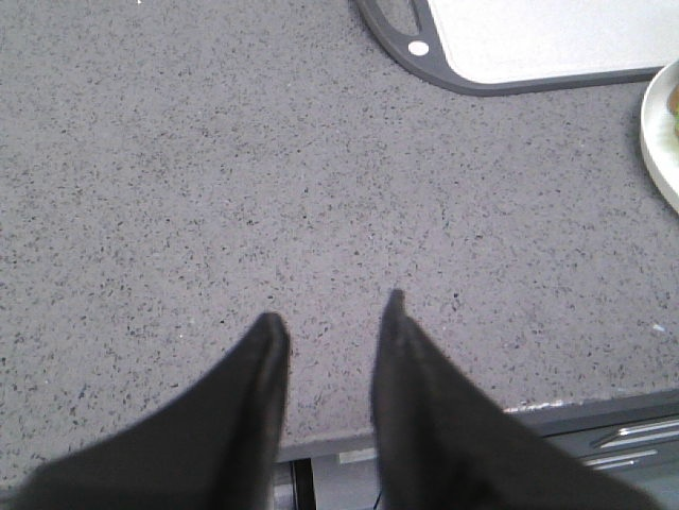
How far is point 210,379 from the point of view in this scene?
0.088 m

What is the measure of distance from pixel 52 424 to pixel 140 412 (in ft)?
0.140

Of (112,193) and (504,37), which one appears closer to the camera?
(112,193)

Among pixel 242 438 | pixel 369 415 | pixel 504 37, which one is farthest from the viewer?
pixel 504 37

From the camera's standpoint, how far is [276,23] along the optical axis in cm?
41.5

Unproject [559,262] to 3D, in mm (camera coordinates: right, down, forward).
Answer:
(124, 18, 295)

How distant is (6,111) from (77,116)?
5.4 cm

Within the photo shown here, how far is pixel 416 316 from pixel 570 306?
0.271 ft

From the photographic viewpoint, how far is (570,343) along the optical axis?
27.0cm

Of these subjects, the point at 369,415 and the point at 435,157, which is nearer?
the point at 369,415

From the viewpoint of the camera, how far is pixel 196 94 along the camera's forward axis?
0.376 meters

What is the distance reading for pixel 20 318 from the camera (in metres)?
0.286

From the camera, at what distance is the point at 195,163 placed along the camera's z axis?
1.120 feet

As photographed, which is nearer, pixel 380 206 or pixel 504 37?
pixel 380 206

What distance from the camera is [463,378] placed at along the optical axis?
92mm

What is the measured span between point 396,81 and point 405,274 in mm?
157

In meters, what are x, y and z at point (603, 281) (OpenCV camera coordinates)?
(0.145, 0.027, 0.288)

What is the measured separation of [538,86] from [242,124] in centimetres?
20.6

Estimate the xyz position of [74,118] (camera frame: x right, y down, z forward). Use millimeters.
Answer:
(-185, -79, 365)

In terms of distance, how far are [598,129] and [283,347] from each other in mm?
314

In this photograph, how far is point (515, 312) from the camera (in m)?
0.280

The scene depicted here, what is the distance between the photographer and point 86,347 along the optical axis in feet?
0.906

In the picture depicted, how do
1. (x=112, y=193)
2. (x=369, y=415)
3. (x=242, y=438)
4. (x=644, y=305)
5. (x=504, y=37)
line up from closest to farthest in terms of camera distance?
(x=242, y=438) < (x=369, y=415) < (x=644, y=305) < (x=112, y=193) < (x=504, y=37)
